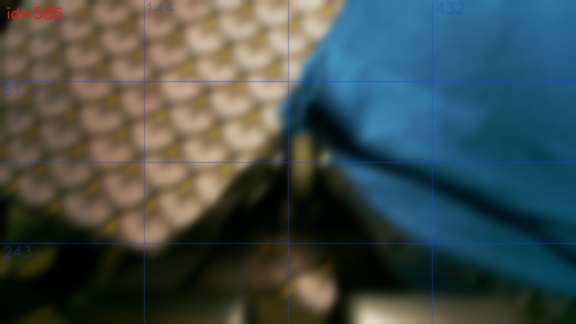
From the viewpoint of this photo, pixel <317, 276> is 5.9 in away.
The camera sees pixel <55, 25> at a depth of 7.3 in.
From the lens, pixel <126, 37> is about 7.2 in away.
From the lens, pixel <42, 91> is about 6.9 in away.
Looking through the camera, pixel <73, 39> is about 7.2 in away.
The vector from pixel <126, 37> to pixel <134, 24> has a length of 0.5 in.
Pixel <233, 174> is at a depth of 6.4 in.
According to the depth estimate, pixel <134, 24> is 7.3 in from the camera.
